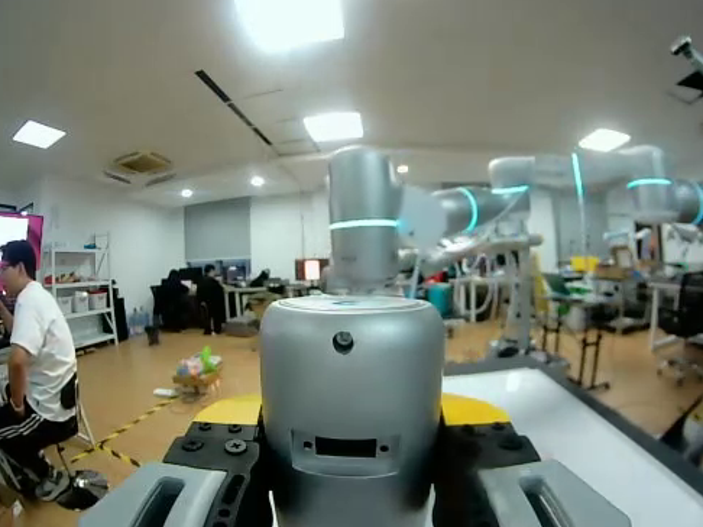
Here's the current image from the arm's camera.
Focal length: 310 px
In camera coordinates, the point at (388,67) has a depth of 2125 mm.
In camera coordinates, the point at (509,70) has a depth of 1972 mm.
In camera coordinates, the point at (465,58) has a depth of 1924 mm.
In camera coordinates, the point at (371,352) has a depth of 69 mm.
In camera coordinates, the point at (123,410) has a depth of 1737 mm.
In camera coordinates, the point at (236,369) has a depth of 2999 mm.
